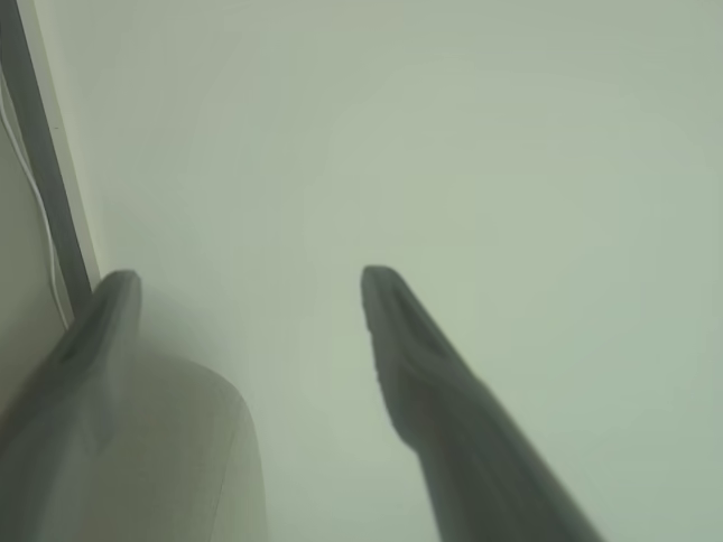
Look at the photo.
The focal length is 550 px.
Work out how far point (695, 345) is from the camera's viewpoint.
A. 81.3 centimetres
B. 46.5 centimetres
A
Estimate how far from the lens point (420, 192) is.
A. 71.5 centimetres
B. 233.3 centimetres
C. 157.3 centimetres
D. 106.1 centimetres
A
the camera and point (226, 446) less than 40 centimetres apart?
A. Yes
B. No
B
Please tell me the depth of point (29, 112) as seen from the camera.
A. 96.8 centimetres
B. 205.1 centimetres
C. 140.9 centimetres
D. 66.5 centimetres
D
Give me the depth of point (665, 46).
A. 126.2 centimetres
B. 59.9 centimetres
B
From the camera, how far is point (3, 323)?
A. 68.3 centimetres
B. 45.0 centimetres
A
